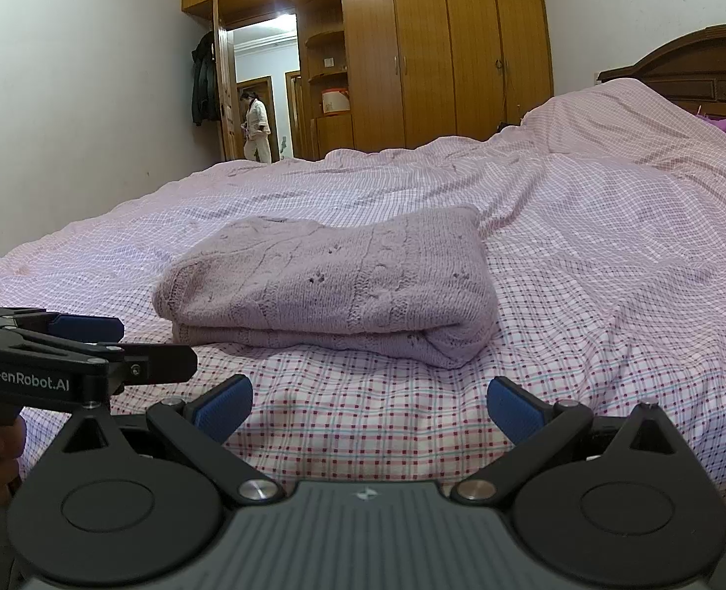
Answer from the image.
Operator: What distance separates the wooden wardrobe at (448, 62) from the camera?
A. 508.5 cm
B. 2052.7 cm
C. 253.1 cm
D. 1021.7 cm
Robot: C
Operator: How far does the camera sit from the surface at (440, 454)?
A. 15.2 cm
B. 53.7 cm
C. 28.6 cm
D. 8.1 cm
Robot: A
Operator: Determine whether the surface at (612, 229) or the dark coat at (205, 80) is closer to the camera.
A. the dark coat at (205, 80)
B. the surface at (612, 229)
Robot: B
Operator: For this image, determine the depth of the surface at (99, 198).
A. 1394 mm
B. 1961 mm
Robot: B
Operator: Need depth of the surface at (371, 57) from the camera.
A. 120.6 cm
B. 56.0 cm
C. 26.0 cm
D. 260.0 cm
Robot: D
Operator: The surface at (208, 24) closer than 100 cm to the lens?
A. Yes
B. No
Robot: B
